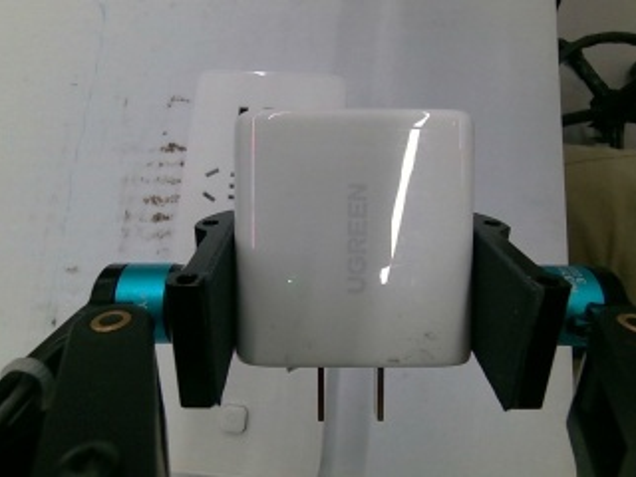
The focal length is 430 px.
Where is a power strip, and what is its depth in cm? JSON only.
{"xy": [235, 440], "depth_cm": 20.5}
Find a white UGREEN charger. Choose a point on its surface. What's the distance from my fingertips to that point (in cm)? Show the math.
Where the fingertips would meet: pixel (345, 267), depth ≈ 11.4 cm
White UGREEN charger: pixel (352, 177), depth ≈ 8.8 cm
Ahead = object depth - fingertip depth = 8.8 - 11.4 = -2.6 cm
Right of the fingertips ≈ 0.0 cm
Down from the fingertips ≈ -2.0 cm
Total distance = √(ahead² + right² + down²) = √((-2.6)² + 0.0² + (-2.0)²) = 3.3 cm
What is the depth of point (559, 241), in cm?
24.7
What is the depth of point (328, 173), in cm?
8.9
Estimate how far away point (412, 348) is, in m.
0.090
